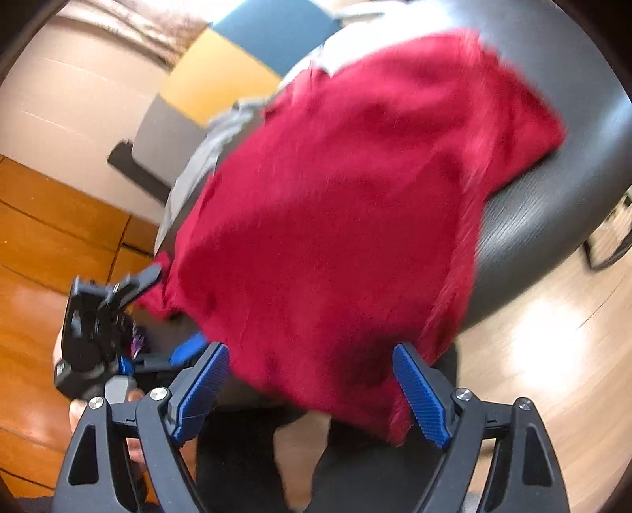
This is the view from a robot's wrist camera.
[INFO] camera range to the spot at pixel (125, 176) (inches): 41.9
[INFO] 3D distance between the spot at pixel (200, 81) and the spot at pixel (111, 201) (inches): 45.8
[INFO] d(the spot at pixel (111, 268), the spot at pixel (166, 178)) (inches): 24.6
[INFO] more distant of the spot at pixel (111, 201) / the spot at pixel (111, 268): spot at pixel (111, 201)
[INFO] the spot at pixel (200, 81) camera depth (inches): 28.9
